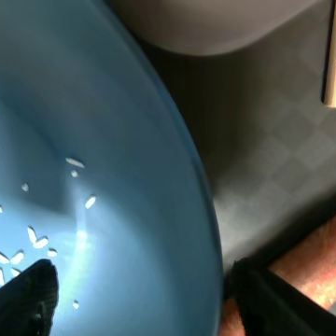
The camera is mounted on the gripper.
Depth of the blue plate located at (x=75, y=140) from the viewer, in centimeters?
Its depth is about 10.1 cm.

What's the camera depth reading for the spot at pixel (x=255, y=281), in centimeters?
The camera is 8.1 cm from the spot at pixel (x=255, y=281).

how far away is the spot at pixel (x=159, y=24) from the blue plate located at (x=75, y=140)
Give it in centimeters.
Estimated: 4.7 cm.

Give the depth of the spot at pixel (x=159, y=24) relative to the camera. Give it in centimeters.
It's roughly 10.0 cm from the lens.

